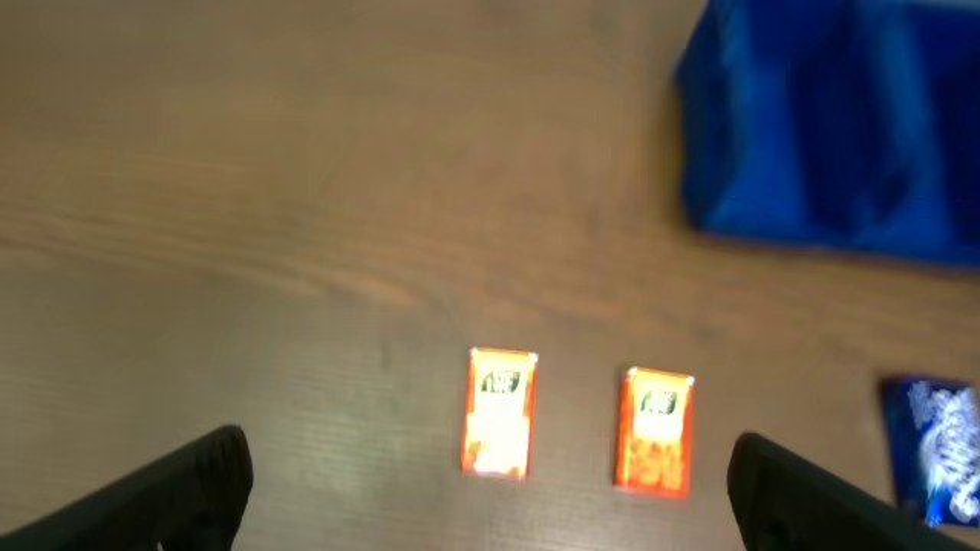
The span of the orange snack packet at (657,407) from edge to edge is 4 cm.
